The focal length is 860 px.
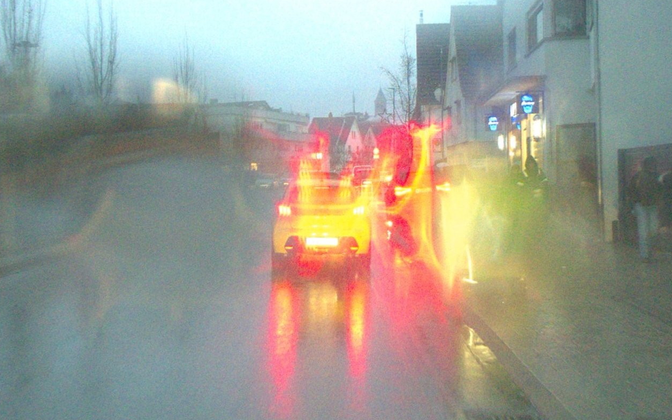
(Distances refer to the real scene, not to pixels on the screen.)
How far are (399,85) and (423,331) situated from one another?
22.8 metres

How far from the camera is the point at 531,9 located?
83.7 ft

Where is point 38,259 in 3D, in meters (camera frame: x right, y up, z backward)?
(-4.98, -0.79, -14.58)

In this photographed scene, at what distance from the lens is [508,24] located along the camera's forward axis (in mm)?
30319

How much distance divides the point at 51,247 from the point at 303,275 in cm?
546

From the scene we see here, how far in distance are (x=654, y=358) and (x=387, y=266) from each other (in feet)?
24.9

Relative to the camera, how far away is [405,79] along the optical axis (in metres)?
30.8

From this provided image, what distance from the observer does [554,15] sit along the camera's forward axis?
23033mm

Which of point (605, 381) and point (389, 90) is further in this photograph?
point (389, 90)

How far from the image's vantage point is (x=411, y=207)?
25491mm

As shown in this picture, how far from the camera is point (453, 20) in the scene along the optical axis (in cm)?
4734

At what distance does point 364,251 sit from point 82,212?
8.83 metres

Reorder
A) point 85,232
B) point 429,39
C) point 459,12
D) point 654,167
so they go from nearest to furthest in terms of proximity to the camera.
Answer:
point 654,167 → point 85,232 → point 459,12 → point 429,39

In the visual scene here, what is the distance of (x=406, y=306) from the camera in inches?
406

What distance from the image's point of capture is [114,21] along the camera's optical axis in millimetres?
24532

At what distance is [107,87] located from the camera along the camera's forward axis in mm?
24640

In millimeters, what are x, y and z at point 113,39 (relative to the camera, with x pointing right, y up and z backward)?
(-6349, 4633, -24633)

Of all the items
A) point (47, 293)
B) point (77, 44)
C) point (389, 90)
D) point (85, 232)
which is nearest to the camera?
point (47, 293)

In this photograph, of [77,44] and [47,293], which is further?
[77,44]

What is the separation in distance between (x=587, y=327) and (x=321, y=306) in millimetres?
6305

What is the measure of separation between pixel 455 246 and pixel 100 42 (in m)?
16.2

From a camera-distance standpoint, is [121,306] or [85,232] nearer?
[121,306]

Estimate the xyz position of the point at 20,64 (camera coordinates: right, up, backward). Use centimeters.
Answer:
(-673, 296, -1844)
